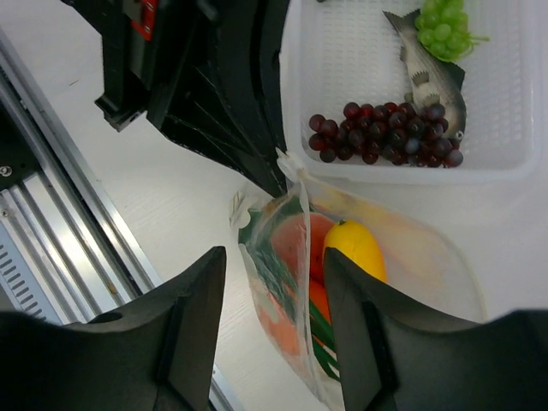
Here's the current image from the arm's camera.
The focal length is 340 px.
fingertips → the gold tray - not found
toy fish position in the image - (428, 77)
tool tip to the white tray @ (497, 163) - 34.1 centimetres
